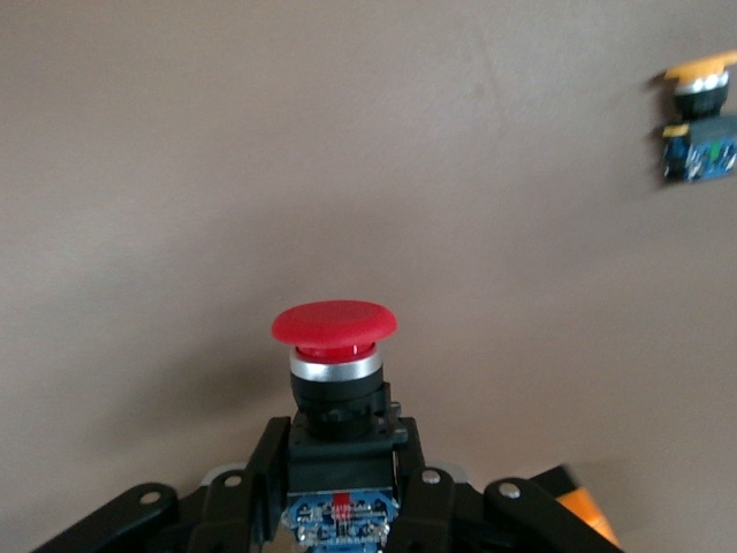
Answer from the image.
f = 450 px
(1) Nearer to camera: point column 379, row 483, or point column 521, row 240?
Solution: point column 379, row 483
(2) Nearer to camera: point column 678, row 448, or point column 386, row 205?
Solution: point column 386, row 205
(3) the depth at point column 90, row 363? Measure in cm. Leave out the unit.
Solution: 36.2
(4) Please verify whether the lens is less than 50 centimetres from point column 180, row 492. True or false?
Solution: true
